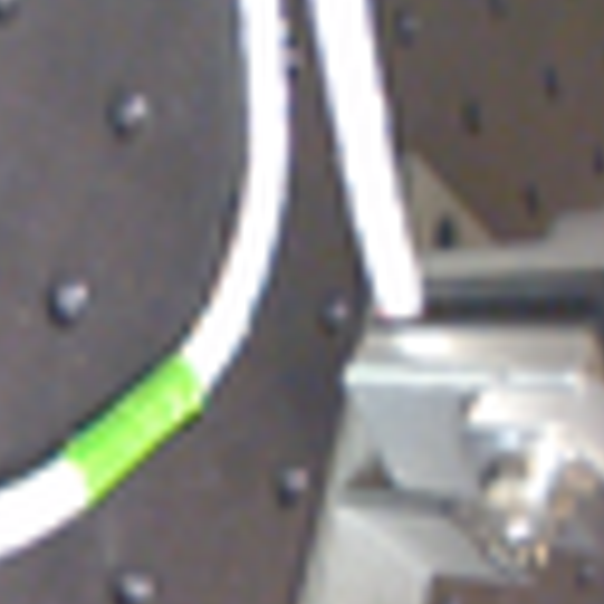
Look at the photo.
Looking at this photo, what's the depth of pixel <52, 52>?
Around 5.7 inches.
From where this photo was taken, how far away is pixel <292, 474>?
Around 6.9 inches.
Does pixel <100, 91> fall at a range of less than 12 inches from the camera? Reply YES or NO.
YES.
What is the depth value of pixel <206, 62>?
Around 6.5 inches.
